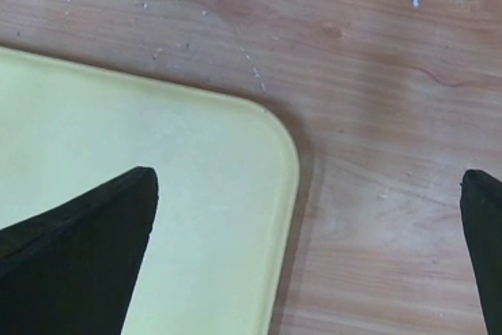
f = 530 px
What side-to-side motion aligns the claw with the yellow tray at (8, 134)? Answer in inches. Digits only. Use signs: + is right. -6
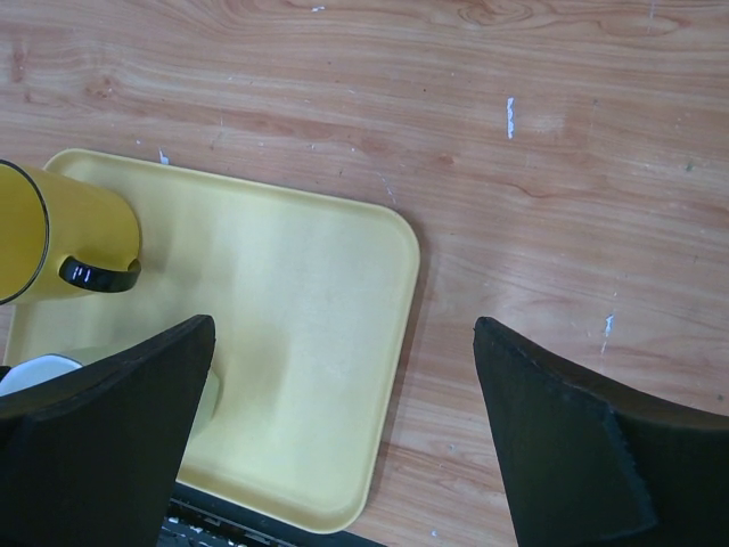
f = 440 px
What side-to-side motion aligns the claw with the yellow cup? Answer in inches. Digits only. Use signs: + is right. -7
